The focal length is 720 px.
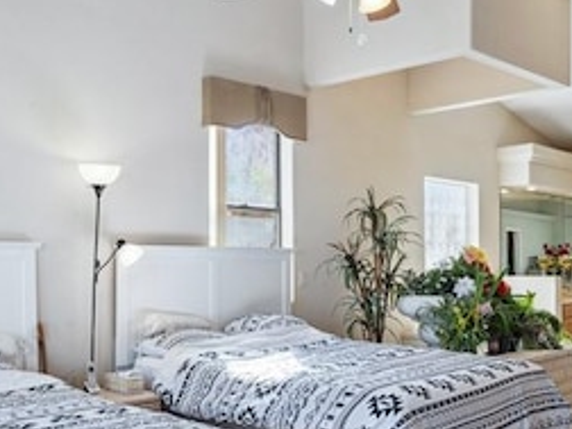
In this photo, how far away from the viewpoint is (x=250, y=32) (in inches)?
210

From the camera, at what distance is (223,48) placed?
514 cm

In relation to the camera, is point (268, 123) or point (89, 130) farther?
point (268, 123)

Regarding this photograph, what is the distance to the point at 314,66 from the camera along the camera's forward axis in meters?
5.64

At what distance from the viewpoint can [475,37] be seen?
4.53 metres

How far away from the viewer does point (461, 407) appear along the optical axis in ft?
10.9

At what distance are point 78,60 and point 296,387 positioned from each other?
239 centimetres

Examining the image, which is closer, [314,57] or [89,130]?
[89,130]

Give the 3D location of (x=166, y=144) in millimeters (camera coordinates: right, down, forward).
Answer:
(-805, -462, 4771)

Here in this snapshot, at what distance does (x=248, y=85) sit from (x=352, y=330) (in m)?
2.22

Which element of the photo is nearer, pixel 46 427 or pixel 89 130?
pixel 46 427

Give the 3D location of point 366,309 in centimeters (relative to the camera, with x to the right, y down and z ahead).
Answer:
(64, 79, 584)

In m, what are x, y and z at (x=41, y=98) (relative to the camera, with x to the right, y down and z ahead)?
(-1.44, -0.67, 4.16)

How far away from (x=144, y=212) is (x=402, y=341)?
8.84 feet

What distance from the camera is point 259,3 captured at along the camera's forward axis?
5.39m

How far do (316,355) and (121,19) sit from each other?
2425 millimetres

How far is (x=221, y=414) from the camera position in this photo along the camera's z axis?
3.60 m

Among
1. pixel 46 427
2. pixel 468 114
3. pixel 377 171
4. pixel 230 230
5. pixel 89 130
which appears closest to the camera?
pixel 46 427

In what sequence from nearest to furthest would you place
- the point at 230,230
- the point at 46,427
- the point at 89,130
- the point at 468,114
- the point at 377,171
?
the point at 46,427 < the point at 89,130 < the point at 230,230 < the point at 377,171 < the point at 468,114

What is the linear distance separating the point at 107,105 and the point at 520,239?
573 cm

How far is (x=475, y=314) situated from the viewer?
5.26 meters

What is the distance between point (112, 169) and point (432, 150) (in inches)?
149

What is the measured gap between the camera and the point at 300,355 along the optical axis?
406cm
